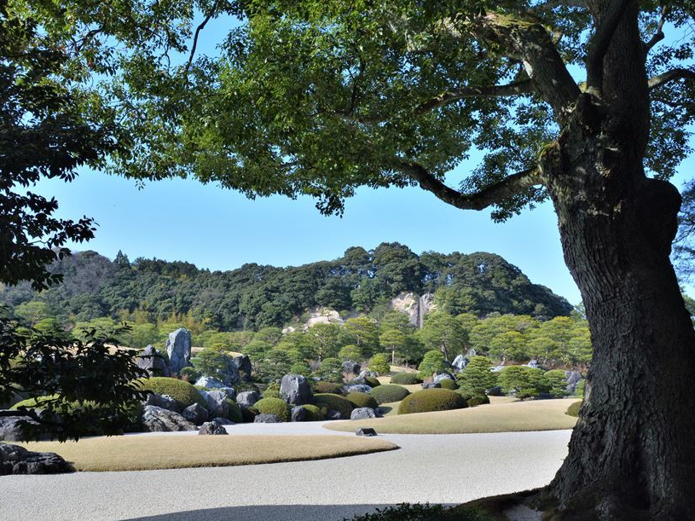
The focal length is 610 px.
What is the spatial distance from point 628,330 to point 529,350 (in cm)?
3169

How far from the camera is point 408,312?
186 feet

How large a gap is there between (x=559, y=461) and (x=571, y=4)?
701 centimetres

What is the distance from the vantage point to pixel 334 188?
8151mm

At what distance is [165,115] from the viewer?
25.3 feet

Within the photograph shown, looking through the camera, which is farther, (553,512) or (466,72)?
(466,72)

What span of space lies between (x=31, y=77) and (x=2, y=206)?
174cm

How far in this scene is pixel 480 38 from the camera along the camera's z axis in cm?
689

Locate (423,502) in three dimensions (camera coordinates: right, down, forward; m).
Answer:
(0.83, 2.65, 6.68)

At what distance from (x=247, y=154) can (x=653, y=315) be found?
16.0 feet

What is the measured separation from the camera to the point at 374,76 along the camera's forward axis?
668 cm

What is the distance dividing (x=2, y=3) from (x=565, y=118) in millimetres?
5122

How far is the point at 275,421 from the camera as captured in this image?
738 inches

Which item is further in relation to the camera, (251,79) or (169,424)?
(169,424)

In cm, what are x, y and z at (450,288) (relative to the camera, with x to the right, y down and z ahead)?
(866, 238, 5184)

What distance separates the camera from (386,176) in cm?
863

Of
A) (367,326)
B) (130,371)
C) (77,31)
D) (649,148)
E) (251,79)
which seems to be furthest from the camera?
(367,326)

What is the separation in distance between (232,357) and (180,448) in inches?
745

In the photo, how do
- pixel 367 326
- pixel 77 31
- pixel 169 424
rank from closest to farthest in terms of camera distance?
pixel 77 31, pixel 169 424, pixel 367 326

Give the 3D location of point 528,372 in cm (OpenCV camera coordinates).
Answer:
(750, 465, 2569)

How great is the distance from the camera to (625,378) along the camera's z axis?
5558 mm

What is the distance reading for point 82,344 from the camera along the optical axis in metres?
3.77
